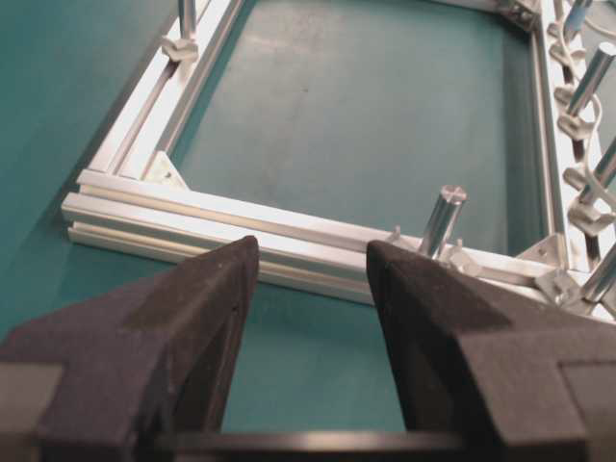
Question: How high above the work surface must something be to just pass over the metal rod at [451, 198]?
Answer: It reaches 7.5 centimetres.

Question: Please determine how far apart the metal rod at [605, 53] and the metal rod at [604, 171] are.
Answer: About 8.4 centimetres.

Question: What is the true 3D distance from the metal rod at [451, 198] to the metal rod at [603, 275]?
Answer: My estimate is 9.4 centimetres.

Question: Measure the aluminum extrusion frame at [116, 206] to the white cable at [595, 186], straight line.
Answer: 27.0 centimetres or so.

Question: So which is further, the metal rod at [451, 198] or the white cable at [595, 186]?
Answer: My answer is the white cable.

